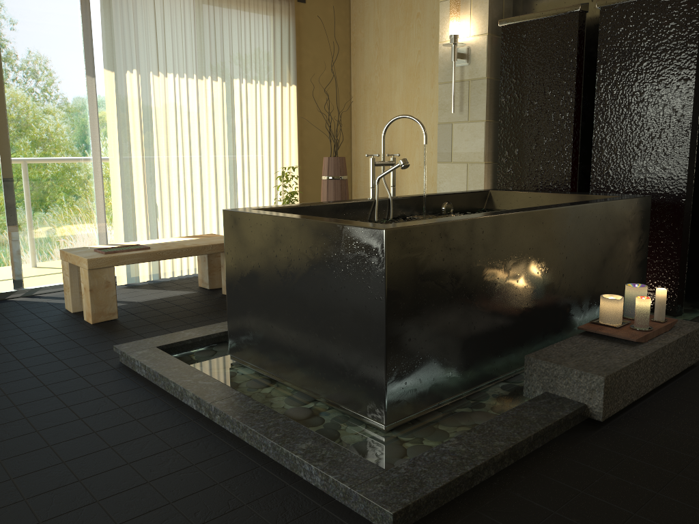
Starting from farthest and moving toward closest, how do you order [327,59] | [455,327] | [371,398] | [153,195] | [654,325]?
[327,59]
[153,195]
[654,325]
[455,327]
[371,398]

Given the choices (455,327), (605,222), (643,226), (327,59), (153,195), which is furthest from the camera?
(327,59)

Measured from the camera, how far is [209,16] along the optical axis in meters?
4.88

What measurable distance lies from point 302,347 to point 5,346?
181 centimetres

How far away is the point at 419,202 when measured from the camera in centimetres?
357

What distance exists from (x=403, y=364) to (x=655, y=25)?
2.75 m

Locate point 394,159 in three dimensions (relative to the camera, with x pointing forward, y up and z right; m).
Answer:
(3.44, 0.53, 0.26)

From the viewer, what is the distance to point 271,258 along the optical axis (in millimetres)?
2555

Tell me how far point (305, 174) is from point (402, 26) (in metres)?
1.60

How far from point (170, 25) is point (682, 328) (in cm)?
407

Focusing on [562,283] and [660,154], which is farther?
[660,154]

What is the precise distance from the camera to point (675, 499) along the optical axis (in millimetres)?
1758

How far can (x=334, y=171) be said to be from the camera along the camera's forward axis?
500 cm

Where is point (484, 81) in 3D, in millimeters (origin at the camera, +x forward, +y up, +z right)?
(4464, 1264, 999)

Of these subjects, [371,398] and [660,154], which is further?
[660,154]

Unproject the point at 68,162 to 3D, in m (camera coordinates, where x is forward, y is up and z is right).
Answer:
(4.50, 0.67, -2.09)

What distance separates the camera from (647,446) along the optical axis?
207cm

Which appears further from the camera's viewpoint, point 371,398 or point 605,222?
point 605,222

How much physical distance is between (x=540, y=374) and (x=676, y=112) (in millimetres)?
2099

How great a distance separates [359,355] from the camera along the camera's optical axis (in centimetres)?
220

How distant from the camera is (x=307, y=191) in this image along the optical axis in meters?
5.80

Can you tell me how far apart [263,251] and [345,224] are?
560mm

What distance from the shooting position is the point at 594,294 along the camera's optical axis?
309 centimetres
